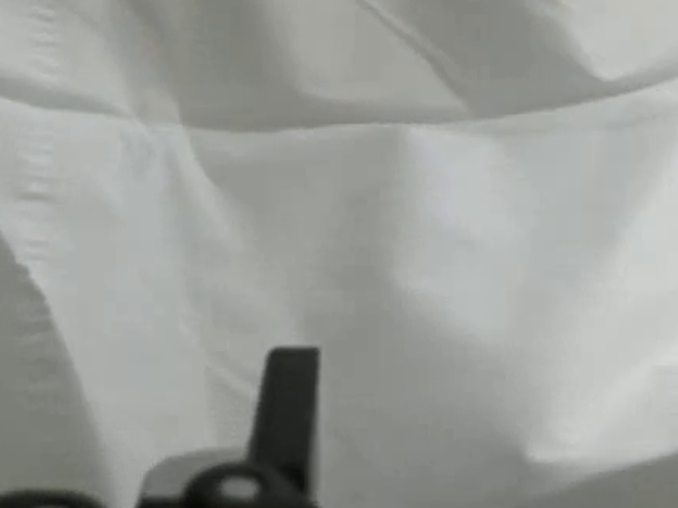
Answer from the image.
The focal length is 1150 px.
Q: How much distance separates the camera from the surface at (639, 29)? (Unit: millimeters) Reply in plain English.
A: Around 200 millimetres.
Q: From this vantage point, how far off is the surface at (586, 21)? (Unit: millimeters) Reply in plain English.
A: That's 200 millimetres.
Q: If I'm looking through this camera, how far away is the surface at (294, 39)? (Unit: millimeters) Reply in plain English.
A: It's about 204 millimetres away.
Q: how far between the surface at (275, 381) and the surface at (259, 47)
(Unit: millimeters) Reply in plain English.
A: Best guess: 77 millimetres.
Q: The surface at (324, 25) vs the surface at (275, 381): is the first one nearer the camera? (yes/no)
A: no
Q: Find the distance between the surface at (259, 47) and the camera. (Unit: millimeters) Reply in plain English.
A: Maybe 204 millimetres.
